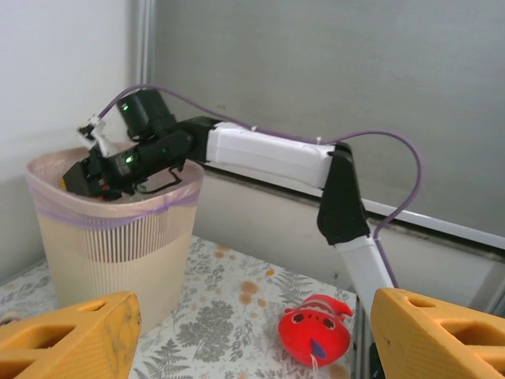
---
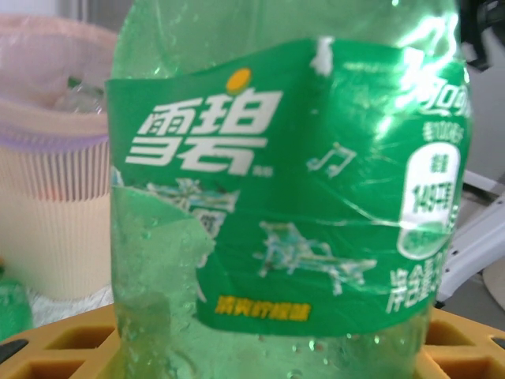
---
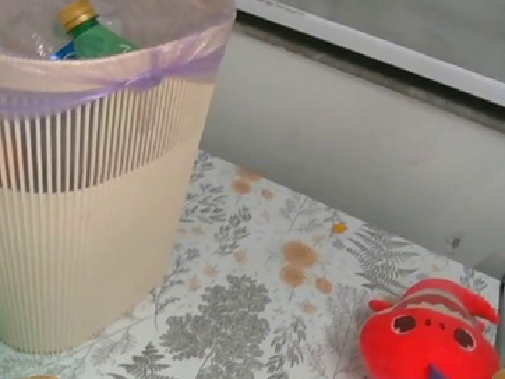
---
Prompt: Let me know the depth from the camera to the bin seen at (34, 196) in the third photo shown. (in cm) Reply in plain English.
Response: Somewhere near 38.7 cm.

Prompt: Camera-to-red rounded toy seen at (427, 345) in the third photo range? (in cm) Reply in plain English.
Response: That's 49.0 cm.

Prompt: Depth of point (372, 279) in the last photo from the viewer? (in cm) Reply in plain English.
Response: About 67.7 cm.

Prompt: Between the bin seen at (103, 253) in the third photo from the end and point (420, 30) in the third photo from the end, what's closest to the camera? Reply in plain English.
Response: The bin seen at (103, 253) in the third photo from the end.

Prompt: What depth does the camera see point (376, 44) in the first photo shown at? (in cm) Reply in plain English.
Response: Point (376, 44) in the first photo shown sits about 70.4 cm away.

